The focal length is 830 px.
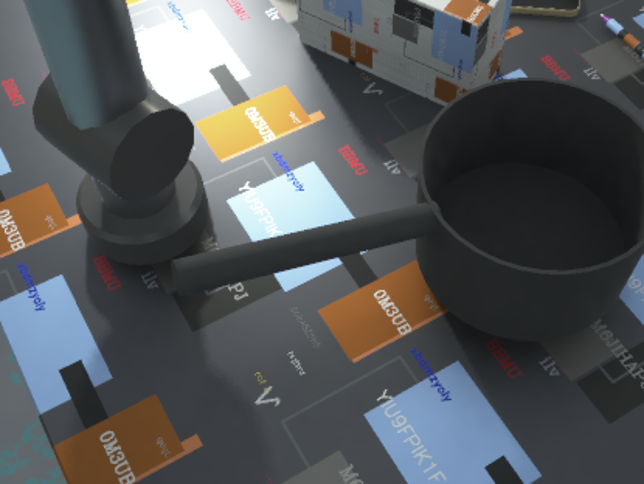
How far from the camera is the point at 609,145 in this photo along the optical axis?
608mm

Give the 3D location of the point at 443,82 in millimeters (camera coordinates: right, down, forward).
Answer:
(102, -133, 694)

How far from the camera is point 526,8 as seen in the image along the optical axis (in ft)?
2.528

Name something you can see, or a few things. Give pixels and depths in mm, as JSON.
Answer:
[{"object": "pot", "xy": [508, 200], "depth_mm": 651}, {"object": "box", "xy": [399, 6], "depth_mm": 660}]

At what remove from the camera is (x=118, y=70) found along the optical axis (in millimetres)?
511

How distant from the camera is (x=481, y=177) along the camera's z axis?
0.665 m

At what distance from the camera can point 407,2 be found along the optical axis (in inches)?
25.66

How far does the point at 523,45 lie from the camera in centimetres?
75.4

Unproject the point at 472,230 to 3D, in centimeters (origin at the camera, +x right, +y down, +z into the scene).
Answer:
(11.7, -0.9, 63.7)

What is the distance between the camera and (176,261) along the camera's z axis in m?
0.489

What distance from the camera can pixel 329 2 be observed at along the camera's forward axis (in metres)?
0.704
